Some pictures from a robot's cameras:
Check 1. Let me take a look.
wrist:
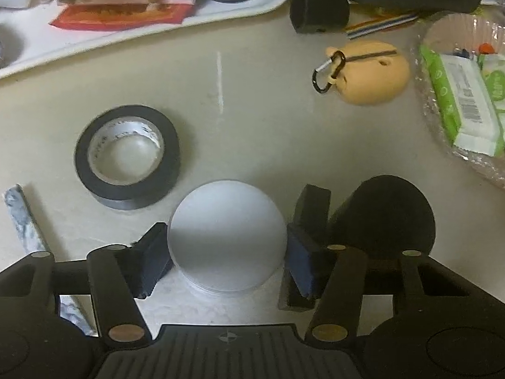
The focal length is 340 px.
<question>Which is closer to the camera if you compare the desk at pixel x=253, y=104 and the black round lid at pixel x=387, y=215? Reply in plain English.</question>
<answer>Should be the black round lid.</answer>
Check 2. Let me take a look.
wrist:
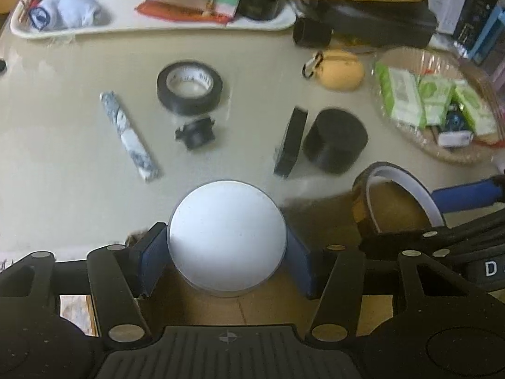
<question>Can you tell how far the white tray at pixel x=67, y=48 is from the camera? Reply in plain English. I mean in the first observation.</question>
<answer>Approximately 26.5 cm.</answer>
